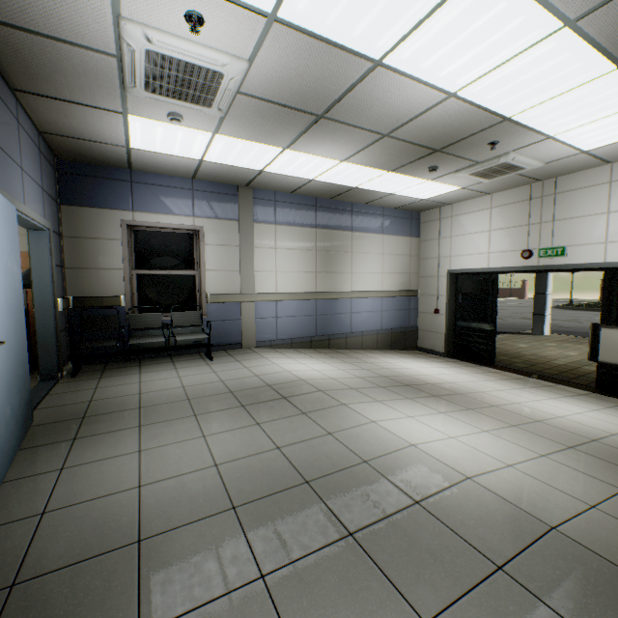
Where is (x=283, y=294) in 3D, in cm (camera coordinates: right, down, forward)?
(-56, -33, 676)

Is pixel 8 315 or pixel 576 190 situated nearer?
pixel 8 315

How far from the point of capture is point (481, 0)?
2137 millimetres

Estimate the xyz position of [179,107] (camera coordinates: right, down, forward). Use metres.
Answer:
(-1.44, -2.23, 3.42)

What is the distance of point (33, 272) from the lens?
4.12m

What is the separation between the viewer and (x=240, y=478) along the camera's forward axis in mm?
2145

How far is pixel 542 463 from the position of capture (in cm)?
248

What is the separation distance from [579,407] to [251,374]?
15.4ft

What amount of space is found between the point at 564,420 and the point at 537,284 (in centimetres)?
956

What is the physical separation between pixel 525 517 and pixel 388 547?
0.86 metres

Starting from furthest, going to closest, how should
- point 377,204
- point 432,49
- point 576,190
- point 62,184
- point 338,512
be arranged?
point 377,204 → point 576,190 → point 62,184 → point 432,49 → point 338,512

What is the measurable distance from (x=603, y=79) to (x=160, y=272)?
21.0ft

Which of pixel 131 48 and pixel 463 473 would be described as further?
pixel 131 48

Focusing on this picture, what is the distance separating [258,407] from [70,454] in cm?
163

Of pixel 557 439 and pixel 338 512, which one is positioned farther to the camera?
pixel 557 439

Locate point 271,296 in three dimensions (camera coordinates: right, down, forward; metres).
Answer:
(-0.80, -0.26, 6.63)

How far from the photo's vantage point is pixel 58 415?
3186 millimetres

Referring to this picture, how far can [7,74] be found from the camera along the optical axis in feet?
9.42

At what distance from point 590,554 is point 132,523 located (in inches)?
94.5

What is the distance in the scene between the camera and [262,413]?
3209 millimetres

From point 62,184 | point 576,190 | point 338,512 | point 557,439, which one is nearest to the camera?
point 338,512

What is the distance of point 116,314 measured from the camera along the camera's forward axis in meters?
5.35

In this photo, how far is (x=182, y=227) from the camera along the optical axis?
5730 mm
